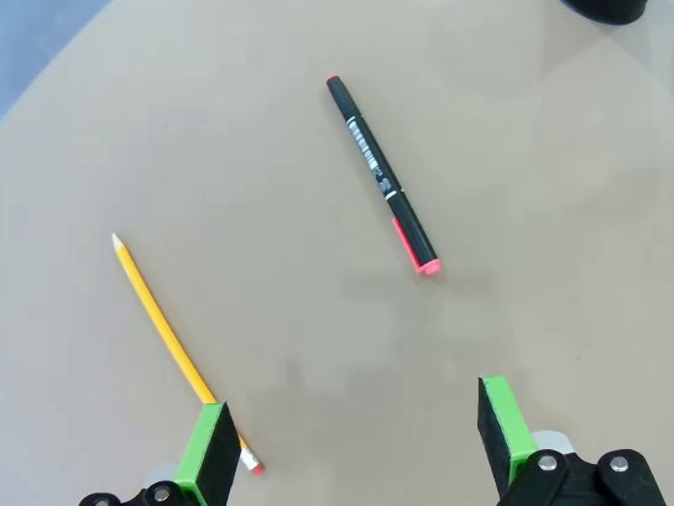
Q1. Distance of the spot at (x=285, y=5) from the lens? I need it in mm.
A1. 290 mm.

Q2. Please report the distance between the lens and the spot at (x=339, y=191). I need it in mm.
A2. 262 mm.

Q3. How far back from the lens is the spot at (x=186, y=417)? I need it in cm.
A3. 26.0 cm.

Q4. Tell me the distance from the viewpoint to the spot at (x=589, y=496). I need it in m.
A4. 0.081 m.

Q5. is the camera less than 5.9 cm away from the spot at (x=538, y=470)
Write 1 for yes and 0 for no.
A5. 0

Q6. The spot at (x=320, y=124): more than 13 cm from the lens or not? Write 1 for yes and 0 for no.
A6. 1

